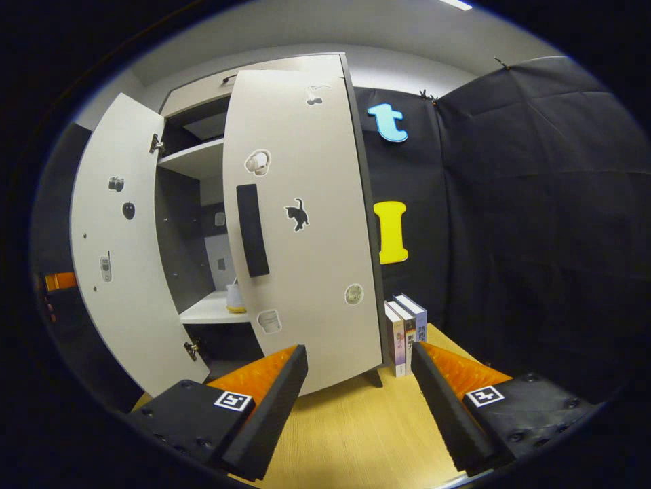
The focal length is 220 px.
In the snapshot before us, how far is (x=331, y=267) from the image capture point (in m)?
0.386

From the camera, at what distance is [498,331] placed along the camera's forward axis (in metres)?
0.666

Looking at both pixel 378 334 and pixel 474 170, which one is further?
pixel 474 170

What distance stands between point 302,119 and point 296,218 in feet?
0.716

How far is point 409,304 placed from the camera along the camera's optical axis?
1.821ft

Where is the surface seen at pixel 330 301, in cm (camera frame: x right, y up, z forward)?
(0.8, -11.8, 38.7)

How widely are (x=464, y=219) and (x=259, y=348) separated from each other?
103.7 centimetres

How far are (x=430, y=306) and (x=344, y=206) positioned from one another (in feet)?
2.807

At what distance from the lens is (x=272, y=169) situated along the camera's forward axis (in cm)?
33.5

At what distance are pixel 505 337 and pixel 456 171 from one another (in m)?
0.935

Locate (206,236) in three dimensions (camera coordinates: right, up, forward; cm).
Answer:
(-41.9, 3.5, 67.4)

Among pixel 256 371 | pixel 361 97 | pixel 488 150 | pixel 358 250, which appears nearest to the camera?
pixel 256 371

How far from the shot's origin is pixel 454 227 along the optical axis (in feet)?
2.970

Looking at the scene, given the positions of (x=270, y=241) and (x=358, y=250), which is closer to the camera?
(x=270, y=241)

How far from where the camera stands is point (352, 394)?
1.514 feet

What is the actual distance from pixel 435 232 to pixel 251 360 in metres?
0.950

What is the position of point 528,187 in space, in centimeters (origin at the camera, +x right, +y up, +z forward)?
(74.0, 25.7, 50.6)

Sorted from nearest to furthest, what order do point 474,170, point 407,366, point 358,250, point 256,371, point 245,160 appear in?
1. point 256,371
2. point 245,160
3. point 358,250
4. point 407,366
5. point 474,170

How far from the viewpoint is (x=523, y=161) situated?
0.499 meters

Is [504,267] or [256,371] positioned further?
[504,267]

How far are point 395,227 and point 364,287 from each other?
0.552 meters

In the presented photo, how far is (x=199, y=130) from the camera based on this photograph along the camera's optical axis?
0.543 metres

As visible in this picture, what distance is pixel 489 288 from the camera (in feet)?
2.407
